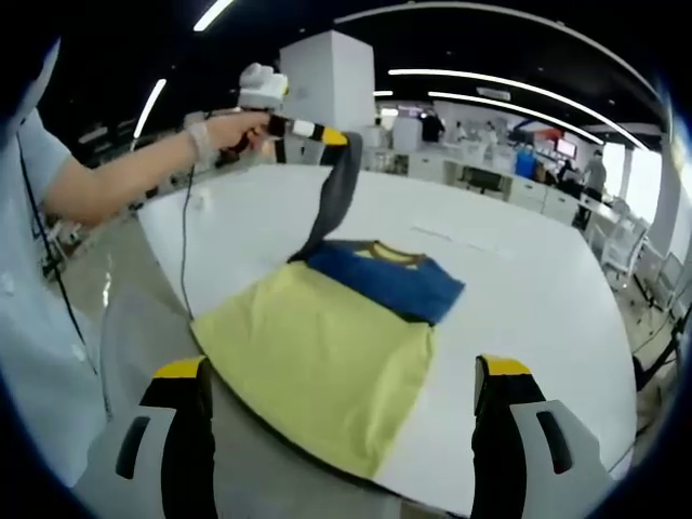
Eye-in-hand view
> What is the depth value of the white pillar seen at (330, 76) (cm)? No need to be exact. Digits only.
224
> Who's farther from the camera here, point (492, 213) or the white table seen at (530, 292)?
point (492, 213)
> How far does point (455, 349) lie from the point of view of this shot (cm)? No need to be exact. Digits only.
29
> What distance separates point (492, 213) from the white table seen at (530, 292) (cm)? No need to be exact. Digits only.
50
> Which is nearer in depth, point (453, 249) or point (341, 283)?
point (341, 283)
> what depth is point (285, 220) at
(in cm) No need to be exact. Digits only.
71
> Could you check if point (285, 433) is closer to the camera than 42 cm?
yes
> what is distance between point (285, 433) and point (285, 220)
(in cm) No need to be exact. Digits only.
62
